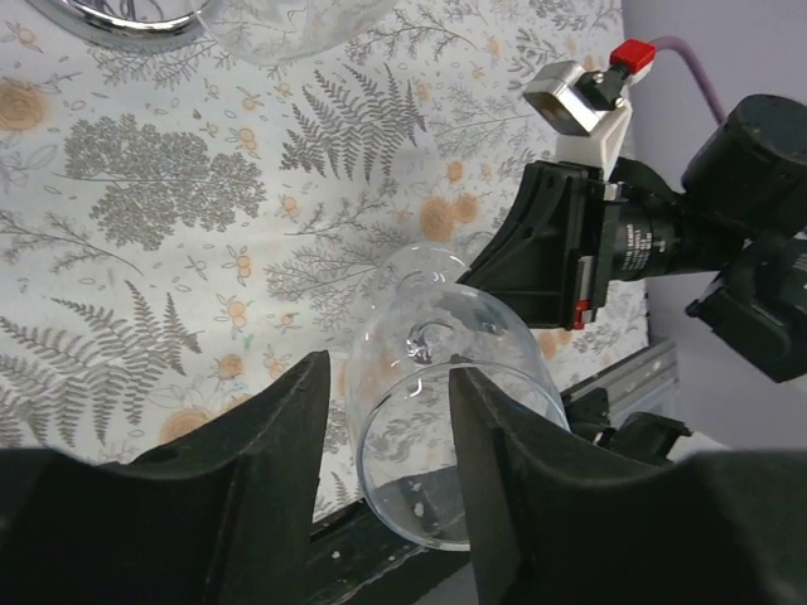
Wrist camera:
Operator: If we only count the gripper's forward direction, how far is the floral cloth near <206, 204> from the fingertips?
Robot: 20.5 centimeters forward.
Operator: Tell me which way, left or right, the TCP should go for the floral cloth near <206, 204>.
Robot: Left, no doubt.
